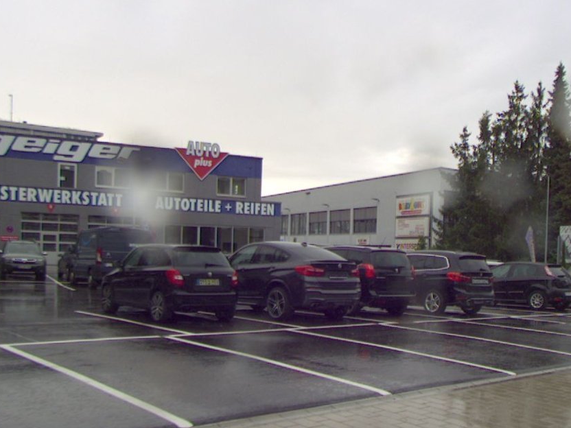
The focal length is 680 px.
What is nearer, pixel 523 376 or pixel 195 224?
pixel 523 376

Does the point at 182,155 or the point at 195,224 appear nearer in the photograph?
the point at 195,224

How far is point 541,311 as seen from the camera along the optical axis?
2024 cm

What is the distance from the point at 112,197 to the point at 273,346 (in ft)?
123

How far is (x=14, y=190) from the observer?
43142mm

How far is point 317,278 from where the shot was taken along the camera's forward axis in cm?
1370

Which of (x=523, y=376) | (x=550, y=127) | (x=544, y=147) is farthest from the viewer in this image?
(x=550, y=127)

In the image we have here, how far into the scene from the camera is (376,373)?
8.09m

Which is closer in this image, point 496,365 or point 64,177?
point 496,365

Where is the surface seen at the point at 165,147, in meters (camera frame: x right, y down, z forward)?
(-8.80, -4.66, 51.13)

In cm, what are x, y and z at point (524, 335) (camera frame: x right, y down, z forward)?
(446, 216, 1239)

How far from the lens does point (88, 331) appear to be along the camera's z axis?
1082cm

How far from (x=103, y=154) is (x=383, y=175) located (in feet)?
123

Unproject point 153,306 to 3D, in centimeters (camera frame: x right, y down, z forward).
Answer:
(-252, 173, 1310)

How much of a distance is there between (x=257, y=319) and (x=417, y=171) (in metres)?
60.4

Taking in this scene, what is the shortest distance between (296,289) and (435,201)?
56.9m

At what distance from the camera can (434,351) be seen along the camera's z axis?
32.8ft

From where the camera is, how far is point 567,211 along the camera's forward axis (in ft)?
151

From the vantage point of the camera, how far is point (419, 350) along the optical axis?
993 centimetres

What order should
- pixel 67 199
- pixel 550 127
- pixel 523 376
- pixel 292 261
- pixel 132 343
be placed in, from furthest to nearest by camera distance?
pixel 550 127 > pixel 67 199 > pixel 292 261 > pixel 132 343 > pixel 523 376

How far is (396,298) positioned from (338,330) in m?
4.05

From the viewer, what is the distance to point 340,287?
14.0m

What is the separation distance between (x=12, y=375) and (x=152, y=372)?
4.66 ft
